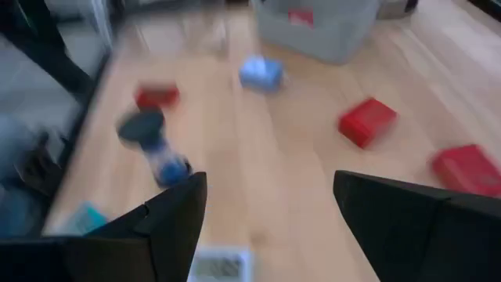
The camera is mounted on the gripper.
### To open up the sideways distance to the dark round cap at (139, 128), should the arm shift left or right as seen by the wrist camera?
right

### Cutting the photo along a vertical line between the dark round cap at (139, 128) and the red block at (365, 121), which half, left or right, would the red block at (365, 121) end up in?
right

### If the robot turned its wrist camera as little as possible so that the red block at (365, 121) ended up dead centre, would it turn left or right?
right

